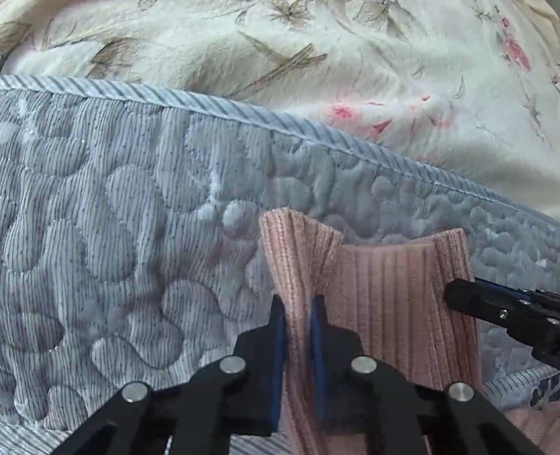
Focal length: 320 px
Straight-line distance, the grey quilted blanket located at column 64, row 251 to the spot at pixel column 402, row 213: 17 cm.
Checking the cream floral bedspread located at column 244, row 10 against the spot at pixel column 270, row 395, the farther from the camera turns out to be the cream floral bedspread located at column 244, row 10.
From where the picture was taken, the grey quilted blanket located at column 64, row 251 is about 9 cm away.
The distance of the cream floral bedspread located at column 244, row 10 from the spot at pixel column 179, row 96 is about 10 cm.
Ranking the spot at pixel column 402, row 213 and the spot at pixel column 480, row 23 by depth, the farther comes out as the spot at pixel column 480, row 23.
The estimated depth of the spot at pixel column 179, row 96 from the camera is 12 cm.
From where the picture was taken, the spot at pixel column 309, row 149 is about 15 cm away.
